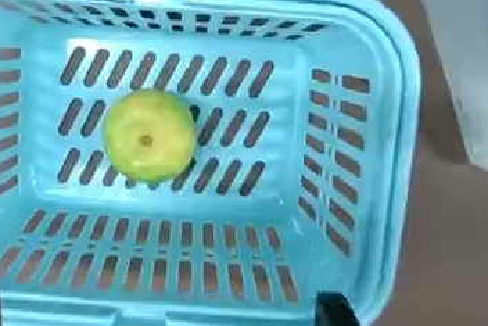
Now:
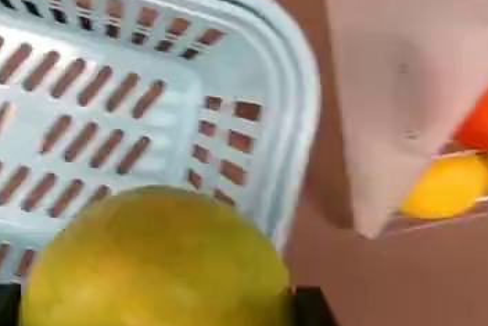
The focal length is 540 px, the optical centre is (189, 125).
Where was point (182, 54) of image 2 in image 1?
[286, 38]
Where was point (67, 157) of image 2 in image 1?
[201, 141]
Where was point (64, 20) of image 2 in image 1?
[182, 29]
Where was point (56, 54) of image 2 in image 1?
[176, 56]
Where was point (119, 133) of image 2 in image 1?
[241, 113]
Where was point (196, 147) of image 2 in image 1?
[310, 115]
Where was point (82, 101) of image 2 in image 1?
[205, 91]
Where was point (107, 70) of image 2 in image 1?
[222, 60]
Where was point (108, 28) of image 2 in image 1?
[221, 30]
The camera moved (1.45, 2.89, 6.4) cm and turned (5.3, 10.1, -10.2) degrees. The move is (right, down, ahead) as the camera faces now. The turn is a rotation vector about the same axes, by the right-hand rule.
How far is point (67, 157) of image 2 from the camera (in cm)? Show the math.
Same point in image 1: (201, 141)
Lens distortion: small
With the camera's turn undone = (201, 141) rotated by (-5.3, -10.1, 10.2) degrees = (98, 185)
Disparity in x = 98 − 67 = 31 px
Pixels from centre = 98 − 189 = -91 px
Depth = (focal length × move right − pixels from centre × move ahead) / disparity = (540 × 1.45 − (-91) × 6.4) / 31 = (783 − (-582.4)) / 31 = 1365.4 / 31 = 44.0 cm
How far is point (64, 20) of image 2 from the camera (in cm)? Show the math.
Same point in image 1: (182, 29)
Lens distortion: small
With the camera's turn undone = (182, 29) rotated by (-5.3, -10.1, 10.2) degrees = (100, 70)
Disparity in y = 70 − 20 = 50 px
Pixels from centre = 70 − 125 = -55 px
Depth = (focal length × move down − pixels from centre × move ahead) / disparity = (540 × 2.89 − (-55) × 6.4) / 50 = (1560.6 − (-352)) / 50 = 1912.6 / 50 = 38.3 cm
